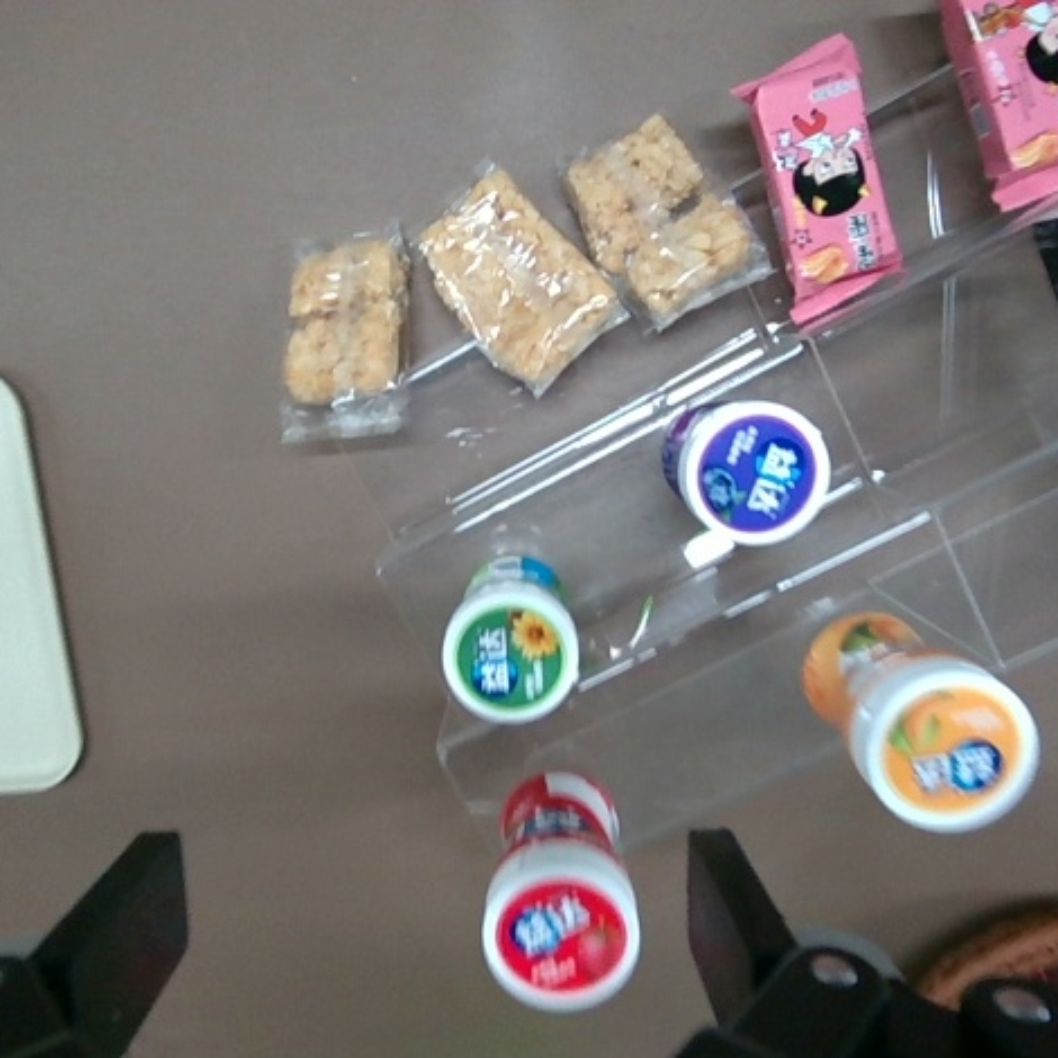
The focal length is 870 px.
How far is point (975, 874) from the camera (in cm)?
53.2
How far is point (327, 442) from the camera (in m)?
0.51
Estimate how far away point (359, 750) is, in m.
0.54
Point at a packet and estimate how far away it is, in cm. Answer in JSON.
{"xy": [811, 122], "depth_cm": 40.6}
